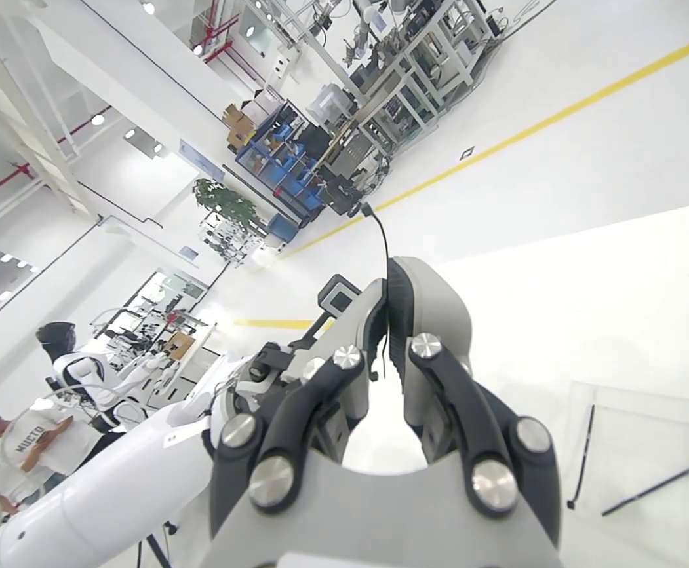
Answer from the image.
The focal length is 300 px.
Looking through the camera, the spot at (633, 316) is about 10in away.
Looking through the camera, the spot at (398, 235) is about 97in away.
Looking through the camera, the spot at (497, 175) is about 70in away.
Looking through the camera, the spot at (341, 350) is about 3in away.
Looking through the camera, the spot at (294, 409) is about 3in away.
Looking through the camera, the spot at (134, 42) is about 169in away.
